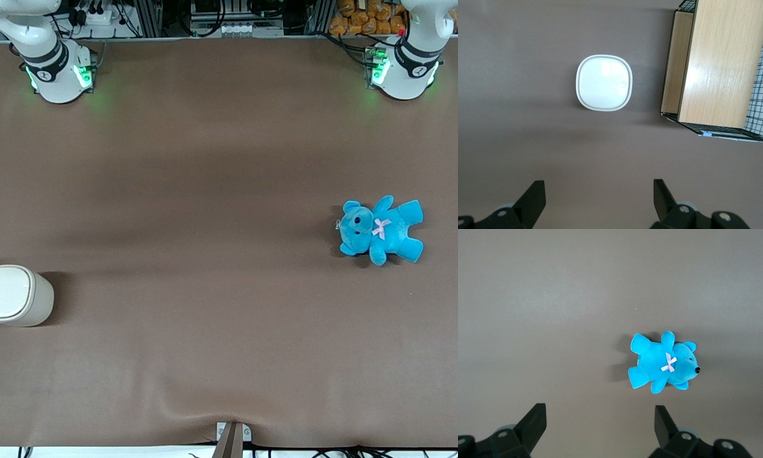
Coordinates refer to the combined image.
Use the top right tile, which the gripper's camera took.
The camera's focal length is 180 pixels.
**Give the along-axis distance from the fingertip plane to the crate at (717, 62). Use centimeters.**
26.2 cm or so.

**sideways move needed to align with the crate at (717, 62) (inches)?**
Close to 9.4 in to the right.

